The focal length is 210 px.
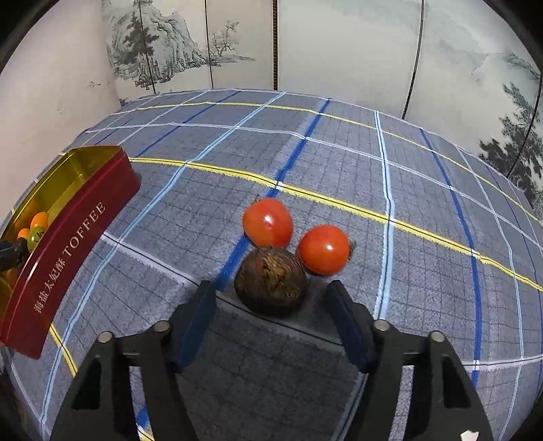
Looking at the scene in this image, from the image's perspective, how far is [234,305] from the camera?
11.7cm

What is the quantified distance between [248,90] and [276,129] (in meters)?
0.260

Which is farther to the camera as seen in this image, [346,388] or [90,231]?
[90,231]

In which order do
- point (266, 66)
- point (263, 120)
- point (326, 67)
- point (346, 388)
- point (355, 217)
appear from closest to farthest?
point (346, 388)
point (355, 217)
point (263, 120)
point (326, 67)
point (266, 66)

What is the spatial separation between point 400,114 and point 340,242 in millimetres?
744

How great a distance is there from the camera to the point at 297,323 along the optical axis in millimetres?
110

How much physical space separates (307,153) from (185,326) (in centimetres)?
20.6

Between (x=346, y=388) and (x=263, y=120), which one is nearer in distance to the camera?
(x=346, y=388)

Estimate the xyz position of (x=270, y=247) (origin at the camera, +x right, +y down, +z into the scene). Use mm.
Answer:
(1, 9, 117)

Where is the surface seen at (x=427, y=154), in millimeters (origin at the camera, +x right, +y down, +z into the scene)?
(249, -121, 244)

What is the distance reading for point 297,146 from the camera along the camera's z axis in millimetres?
228

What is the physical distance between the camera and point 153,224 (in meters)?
0.156

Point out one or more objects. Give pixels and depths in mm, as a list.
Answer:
- dark brown fruit (270,281): 103 mm
- blue checked tablecloth (390,170): 205 mm

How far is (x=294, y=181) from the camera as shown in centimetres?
18.6

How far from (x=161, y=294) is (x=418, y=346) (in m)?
0.142

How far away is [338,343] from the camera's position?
10.1cm

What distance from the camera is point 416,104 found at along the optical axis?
0.488 m

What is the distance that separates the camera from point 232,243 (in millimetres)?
144
